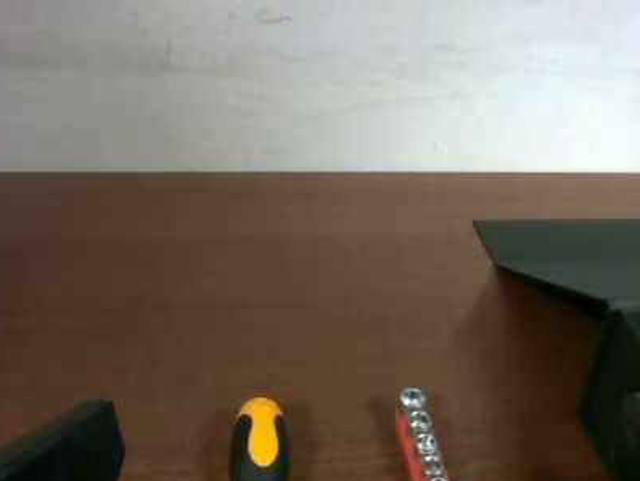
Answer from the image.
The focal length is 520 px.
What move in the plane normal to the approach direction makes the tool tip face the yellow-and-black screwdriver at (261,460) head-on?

Needs 5.4 centimetres to the left and 13.7 centimetres down to point at the yellow-and-black screwdriver at (261,460).

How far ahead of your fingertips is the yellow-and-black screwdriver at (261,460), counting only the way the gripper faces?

That'd be 11.0 centimetres.

